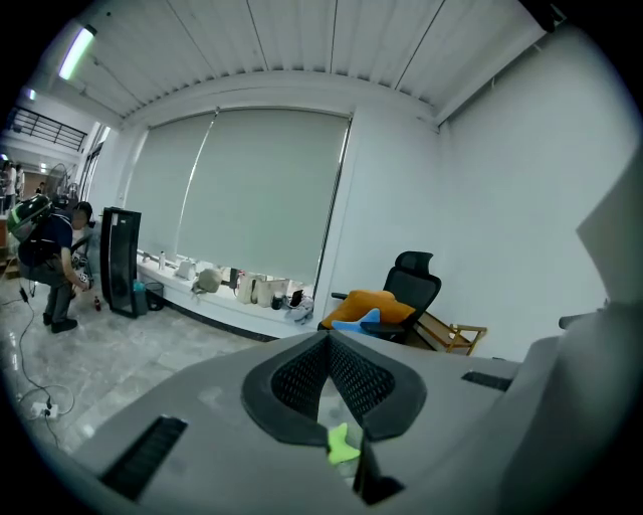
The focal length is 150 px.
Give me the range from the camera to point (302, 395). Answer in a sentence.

Looking through the camera, point (302, 395) is about 0.07 meters away.

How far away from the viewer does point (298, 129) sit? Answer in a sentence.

In this image, the depth of point (298, 129) is roughly 1.33 meters.

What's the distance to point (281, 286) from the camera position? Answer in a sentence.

Point (281, 286) is at a depth of 1.42 meters.

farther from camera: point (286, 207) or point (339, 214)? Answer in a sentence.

Between point (286, 207) and point (339, 214), the one lying at greater depth is point (286, 207).

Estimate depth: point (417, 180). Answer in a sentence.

The estimated depth of point (417, 180) from the camera is 1.21 meters.

